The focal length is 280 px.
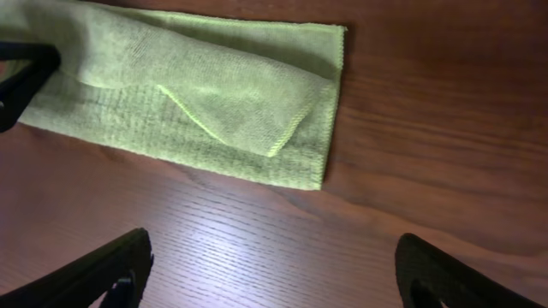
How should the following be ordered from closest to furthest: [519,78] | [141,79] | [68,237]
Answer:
[519,78], [141,79], [68,237]

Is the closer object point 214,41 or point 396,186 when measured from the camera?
point 396,186

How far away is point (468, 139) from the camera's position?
0.189 m

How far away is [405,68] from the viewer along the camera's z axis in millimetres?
195

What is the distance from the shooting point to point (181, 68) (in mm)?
215

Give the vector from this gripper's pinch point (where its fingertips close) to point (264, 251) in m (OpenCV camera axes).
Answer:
(-0.006, 0.046, 0.131)

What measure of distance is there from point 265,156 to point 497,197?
0.162 m

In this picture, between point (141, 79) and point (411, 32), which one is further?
point (141, 79)

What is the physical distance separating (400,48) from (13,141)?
0.367 m

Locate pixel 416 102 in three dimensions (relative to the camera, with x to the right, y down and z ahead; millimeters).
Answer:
(102, -36, 195)

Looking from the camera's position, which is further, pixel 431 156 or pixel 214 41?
pixel 214 41

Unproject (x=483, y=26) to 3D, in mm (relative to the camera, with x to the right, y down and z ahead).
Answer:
(141, -84, 183)

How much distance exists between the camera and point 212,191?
233 millimetres

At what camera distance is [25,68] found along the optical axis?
0.233 metres

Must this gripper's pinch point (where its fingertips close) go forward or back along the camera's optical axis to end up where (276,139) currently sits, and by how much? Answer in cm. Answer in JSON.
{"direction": "forward", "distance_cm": 11.3}

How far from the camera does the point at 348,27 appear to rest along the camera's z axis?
202 mm

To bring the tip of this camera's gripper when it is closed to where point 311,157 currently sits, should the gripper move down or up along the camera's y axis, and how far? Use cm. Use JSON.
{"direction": "up", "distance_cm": 3.1}

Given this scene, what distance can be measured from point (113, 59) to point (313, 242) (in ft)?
0.725

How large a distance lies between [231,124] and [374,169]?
11.3 cm

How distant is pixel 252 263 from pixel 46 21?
283mm

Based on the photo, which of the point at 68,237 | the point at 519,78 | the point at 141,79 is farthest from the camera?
the point at 68,237

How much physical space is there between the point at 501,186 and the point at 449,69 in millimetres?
87

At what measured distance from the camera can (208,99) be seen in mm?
223

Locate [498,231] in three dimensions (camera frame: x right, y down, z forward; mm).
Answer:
(155, 54, 188)

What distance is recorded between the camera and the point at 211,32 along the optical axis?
0.224 meters

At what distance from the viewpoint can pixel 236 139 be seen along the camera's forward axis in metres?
0.216

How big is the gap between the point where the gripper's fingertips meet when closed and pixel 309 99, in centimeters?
12.8
